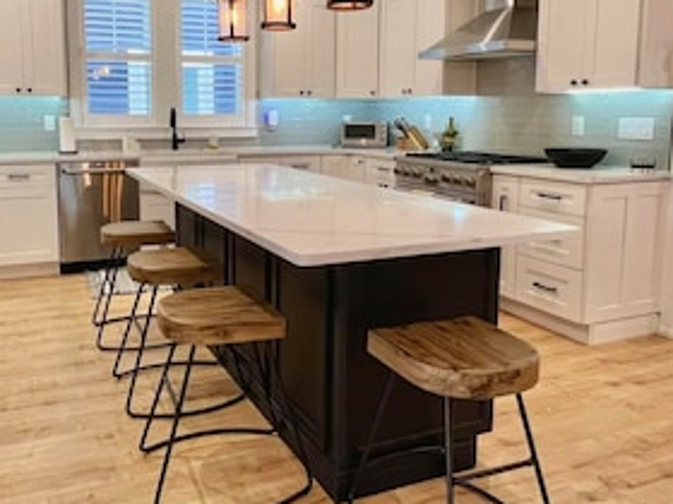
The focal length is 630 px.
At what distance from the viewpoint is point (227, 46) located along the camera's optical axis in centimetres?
558

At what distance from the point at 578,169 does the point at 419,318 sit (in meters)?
2.36

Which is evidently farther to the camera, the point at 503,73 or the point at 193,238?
the point at 503,73

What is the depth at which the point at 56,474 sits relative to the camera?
2261 millimetres

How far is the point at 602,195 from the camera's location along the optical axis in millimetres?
3624

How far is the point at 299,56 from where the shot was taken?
5.81 meters

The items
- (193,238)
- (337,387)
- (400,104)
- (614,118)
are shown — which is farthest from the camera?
(400,104)

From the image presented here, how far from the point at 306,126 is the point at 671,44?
3.43 m

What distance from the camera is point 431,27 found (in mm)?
5157

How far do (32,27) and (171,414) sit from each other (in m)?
3.55

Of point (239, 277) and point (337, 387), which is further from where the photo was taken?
point (239, 277)

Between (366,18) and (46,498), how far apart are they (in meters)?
5.04

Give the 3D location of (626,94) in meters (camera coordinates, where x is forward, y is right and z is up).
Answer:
(4.07, 1.77, 1.02)

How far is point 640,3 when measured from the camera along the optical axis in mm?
3520

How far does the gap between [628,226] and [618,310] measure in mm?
485

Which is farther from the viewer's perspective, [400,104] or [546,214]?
[400,104]

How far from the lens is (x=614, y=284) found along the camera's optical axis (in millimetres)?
3791

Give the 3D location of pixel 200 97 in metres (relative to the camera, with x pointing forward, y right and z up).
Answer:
(5.62, -1.30, 1.48)

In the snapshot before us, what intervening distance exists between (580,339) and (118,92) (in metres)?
4.05

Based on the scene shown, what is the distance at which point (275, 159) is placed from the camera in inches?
223

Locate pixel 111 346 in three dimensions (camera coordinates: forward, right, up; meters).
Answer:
(3.42, -1.27, -0.51)

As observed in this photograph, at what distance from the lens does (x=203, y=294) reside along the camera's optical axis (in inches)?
90.9

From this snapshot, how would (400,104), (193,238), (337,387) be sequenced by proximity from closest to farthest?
(337,387)
(193,238)
(400,104)
